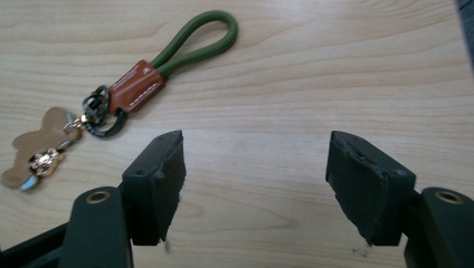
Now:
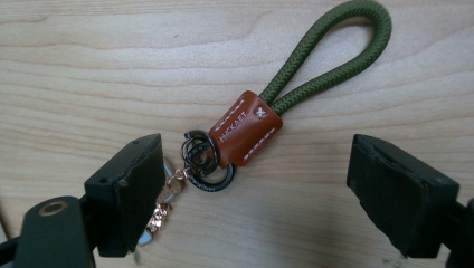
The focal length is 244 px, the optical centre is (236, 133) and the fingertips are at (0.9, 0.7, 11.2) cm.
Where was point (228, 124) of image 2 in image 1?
[123, 81]
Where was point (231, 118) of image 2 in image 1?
[126, 77]
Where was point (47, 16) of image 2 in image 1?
[16, 23]
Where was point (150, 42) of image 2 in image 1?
[85, 39]
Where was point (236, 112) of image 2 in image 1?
[131, 73]
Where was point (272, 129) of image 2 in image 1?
[154, 83]
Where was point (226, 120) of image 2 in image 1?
[123, 79]
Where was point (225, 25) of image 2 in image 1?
[138, 29]
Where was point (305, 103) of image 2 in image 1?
[184, 73]
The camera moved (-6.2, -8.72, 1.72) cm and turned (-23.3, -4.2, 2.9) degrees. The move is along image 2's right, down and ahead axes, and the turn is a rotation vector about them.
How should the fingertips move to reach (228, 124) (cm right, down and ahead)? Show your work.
Same point in image 1: (123, 81)
Lens distortion: small
Without the rotation = (123, 81) rotated by (23.3, 4.2, -2.9) degrees = (120, -29)
Disparity in y = -29 - 124 = -153 px
Pixels from centre = -29 - 133 = -162 px
Depth = (focal length * move down - pixels from centre * move ahead) / disparity = (244 * (-8.72) - (-162) * 1.72) / (-153) = (-2127.68 - (-278.64)) / (-153) = -1849.04 / (-153) = 12.1 cm
Right of the camera = (x - centre x) * depth / focal length = (228 - 236) * 12.1 / 244 = -0.4 cm
Down from the camera = (y - centre y) * depth / focal length = (124 - 133) * 12.1 / 244 = -0.4 cm
Offset = (right, down, depth) - fingertips = (-0.4, -0.4, 12.1) - (0.9, 0.7, 11.2) = (-1.3, -1.1, 0.9) cm
If I closed now, would that point be between the fingertips? maybe
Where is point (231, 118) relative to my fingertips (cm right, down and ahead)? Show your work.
Same point in image 1: (126, 77)
Lens distortion: small
Without the rotation = (126, 77) rotated by (23.3, 4.2, -2.9) degrees = (122, -34)
Disparity in y = -34 - 118 = -152 px
Pixels from centre = -34 - 133 = -167 px
Depth = (focal length * move down - pixels from centre * move ahead) / disparity = (244 * (-8.72) - (-167) * 1.72) / (-152) = (-2127.68 - (-287.24)) / (-152) = -1840.44 / (-152) = 12.1 cm
Right of the camera = (x - centre x) * depth / focal length = (231 - 236) * 12.1 / 244 = -0.2 cm
Down from the camera = (y - centre y) * depth / focal length = (118 - 133) * 12.1 / 244 = -0.7 cm
Offset = (right, down, depth) - fingertips = (-0.2, -0.7, 12.1) - (0.9, 0.7, 11.2) = (-1.1, -1.4, 0.9) cm
If I closed now, would that point be between the fingertips? maybe
